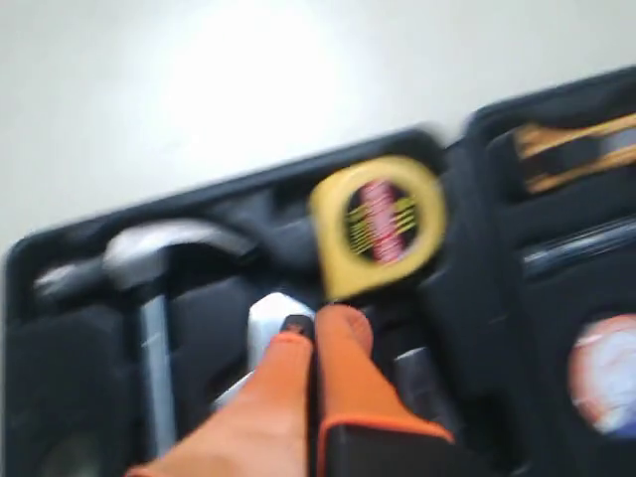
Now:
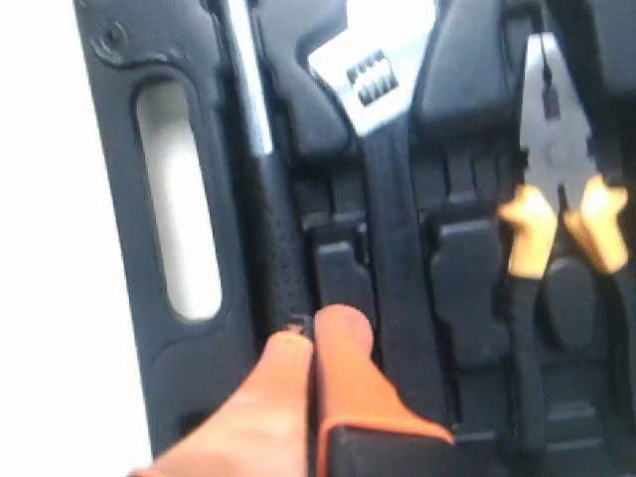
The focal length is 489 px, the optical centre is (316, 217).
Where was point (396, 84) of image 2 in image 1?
hidden
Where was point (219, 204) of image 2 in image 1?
out of view
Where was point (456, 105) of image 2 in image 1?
hidden
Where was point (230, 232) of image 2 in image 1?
out of view
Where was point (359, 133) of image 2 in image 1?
hidden
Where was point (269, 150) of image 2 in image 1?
hidden
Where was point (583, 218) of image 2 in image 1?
out of view
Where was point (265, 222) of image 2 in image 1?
out of view
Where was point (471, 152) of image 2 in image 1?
hidden
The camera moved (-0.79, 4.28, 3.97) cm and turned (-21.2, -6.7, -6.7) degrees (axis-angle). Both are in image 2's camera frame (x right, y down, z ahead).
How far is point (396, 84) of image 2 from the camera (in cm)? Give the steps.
Same point in image 1: hidden, so can't triangulate
Estimated depth ≈ 18.4 cm
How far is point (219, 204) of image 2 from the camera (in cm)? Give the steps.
Same point in image 1: out of view, so can't triangulate
Estimated depth ≈ 18.9 cm
